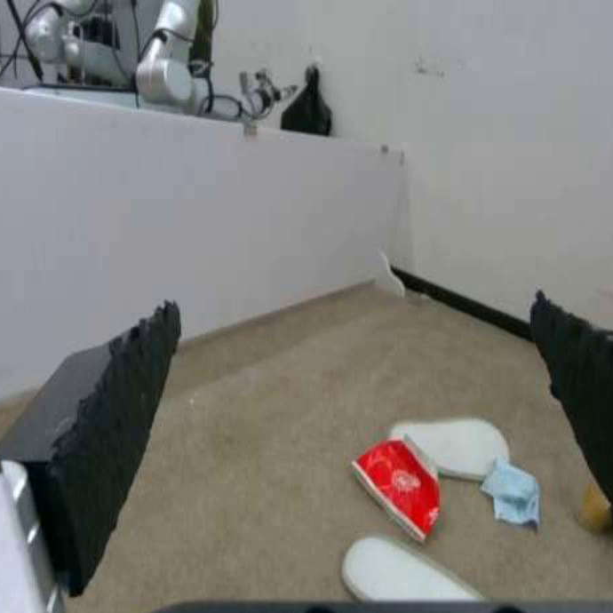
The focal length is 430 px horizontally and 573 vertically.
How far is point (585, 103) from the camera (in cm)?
137.1
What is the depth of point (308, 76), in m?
1.948
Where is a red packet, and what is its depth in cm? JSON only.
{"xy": [394, 469], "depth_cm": 76.4}
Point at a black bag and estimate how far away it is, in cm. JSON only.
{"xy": [309, 114], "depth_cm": 195.1}
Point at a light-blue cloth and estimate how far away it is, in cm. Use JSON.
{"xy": [513, 489], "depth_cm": 78.9}
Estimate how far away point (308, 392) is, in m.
1.009
